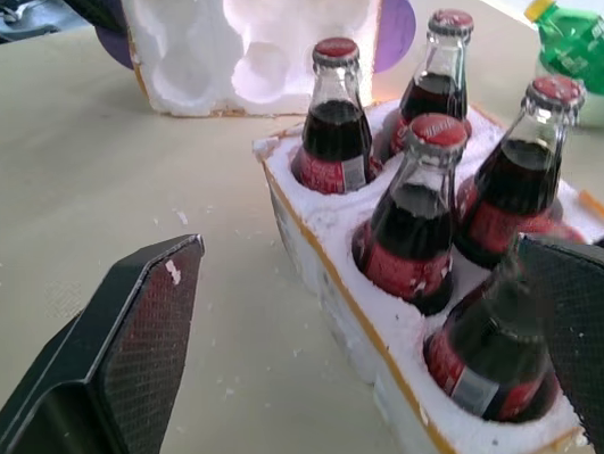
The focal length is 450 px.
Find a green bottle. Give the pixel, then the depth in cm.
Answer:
(589, 44), 47.9 cm

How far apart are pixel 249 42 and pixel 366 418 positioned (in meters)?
0.36

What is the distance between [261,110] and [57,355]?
0.48m

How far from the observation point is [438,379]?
7.86 inches

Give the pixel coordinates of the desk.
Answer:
[106,181]

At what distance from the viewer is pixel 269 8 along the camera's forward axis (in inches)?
16.72

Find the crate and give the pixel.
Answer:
(389,381)

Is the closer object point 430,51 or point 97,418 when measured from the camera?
point 97,418

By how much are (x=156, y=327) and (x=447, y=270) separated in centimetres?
19.7

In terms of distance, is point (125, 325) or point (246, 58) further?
point (246, 58)

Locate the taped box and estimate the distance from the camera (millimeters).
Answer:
[248,29], 439 millimeters

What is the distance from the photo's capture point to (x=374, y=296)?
0.775 feet

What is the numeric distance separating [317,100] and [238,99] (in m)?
0.25

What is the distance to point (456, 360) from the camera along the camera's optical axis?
189mm

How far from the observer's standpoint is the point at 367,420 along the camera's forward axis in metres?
0.29

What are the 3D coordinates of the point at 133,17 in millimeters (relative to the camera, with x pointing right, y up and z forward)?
(-162, 202, 426)

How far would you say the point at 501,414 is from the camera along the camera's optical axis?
18.8 centimetres

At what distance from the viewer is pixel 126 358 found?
6.3 cm

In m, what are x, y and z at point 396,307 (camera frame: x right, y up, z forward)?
(0.048, -0.041, 0.231)

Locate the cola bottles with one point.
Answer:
[408,233]

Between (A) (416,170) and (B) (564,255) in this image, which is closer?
(B) (564,255)

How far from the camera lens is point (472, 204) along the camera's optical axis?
0.25 metres
